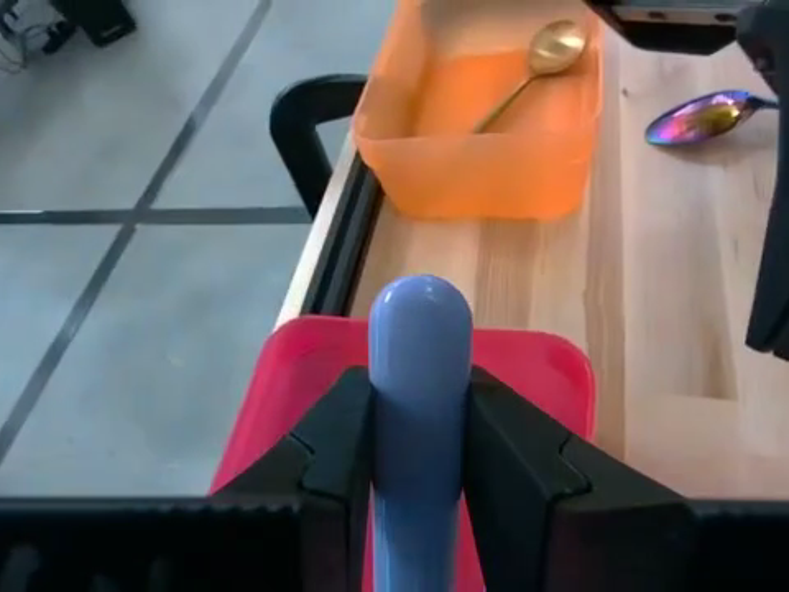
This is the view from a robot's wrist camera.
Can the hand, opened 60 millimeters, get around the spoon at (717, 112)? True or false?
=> true
